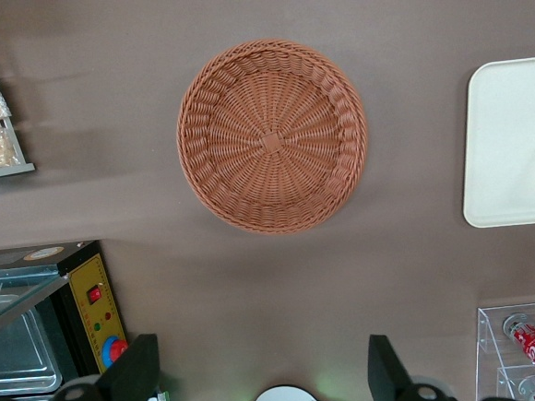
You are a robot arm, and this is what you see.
Q: Toward the round reddish-brown wicker basket at column 273, row 124: must the tray at column 521, row 99 shift left or right in the frame?
(A) left (B) right
A: (A)
Q: If the gripper fingers can only open to 7 inches, is the round reddish-brown wicker basket at column 273, row 124 narrow enough to fit between them?
(A) No (B) Yes
A: (A)
